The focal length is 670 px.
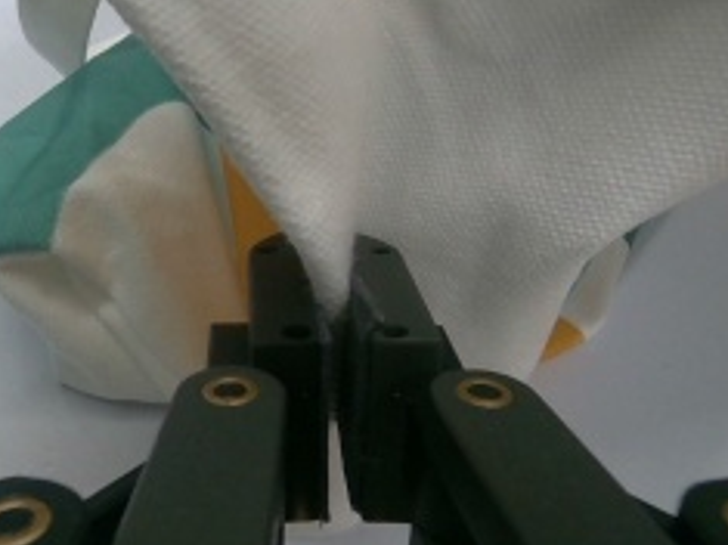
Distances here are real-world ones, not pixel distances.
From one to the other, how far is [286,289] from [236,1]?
1.59 inches

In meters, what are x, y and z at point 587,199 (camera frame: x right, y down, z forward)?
(0.038, -0.012, 0.122)

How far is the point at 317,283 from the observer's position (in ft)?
0.337

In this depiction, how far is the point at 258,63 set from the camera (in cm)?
9.4

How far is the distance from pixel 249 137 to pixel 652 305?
0.173 meters

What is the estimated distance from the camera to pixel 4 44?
239mm

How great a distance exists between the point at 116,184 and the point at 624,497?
112 millimetres

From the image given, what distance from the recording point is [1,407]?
15.8 centimetres

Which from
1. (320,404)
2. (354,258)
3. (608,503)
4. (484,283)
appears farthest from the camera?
(484,283)

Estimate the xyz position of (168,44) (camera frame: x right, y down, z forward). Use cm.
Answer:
(-2.6, -3.0, 8.8)

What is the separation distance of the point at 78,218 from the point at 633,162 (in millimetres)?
105

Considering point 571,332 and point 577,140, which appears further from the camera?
point 571,332

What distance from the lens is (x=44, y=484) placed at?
62 mm

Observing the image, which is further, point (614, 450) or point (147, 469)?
point (614, 450)

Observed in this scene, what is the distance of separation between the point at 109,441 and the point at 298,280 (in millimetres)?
88

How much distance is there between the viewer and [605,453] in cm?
19.1

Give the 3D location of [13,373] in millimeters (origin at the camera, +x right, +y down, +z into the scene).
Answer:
(-91, 26, 164)

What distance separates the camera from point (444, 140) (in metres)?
0.128

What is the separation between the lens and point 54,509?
0.194 ft

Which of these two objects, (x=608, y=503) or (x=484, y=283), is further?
(x=484, y=283)

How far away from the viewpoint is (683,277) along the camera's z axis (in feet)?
0.784

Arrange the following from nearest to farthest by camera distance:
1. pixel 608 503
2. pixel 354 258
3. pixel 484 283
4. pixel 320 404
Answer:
pixel 608 503
pixel 320 404
pixel 354 258
pixel 484 283
